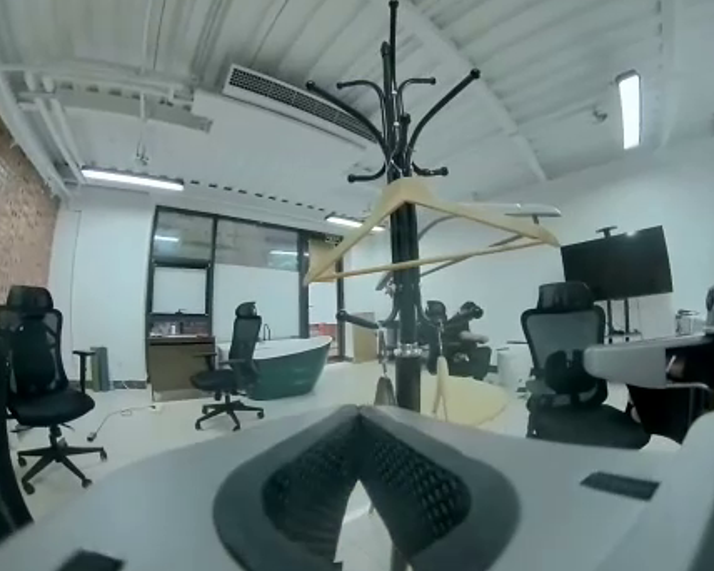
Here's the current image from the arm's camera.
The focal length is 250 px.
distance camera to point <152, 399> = 2.77 m
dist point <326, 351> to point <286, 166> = 3.00 m
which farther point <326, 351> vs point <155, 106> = point <326, 351>
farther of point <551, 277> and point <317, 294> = point <317, 294>
